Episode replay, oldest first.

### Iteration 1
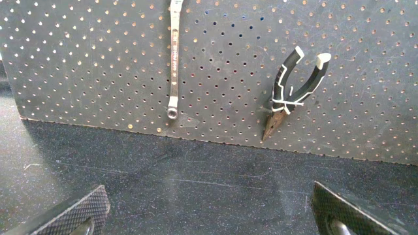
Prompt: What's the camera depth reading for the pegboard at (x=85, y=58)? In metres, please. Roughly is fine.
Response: About 0.33 m


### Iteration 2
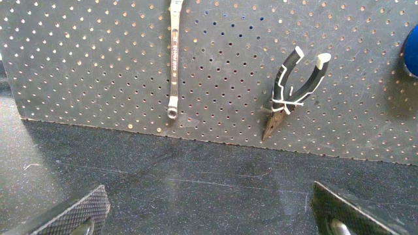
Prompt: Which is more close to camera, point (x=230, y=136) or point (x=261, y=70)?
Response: Point (x=261, y=70)

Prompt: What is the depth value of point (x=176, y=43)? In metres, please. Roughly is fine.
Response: About 0.30 m

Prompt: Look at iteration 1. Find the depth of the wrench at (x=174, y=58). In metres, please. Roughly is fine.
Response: About 0.31 m

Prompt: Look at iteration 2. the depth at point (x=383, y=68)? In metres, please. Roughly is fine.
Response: About 0.31 m

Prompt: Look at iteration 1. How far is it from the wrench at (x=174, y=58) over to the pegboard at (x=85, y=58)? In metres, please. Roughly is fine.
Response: About 0.14 m

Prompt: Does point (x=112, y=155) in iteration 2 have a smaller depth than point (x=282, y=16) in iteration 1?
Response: No

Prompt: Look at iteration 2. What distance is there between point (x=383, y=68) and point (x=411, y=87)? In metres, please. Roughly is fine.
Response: About 0.06 m

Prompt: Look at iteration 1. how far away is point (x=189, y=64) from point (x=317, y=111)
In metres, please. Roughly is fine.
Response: About 0.22 m

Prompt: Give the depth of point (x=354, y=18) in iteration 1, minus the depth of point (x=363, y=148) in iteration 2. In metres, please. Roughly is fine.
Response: -0.08 m

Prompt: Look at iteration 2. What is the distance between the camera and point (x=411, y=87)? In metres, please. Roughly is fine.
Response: About 0.32 m

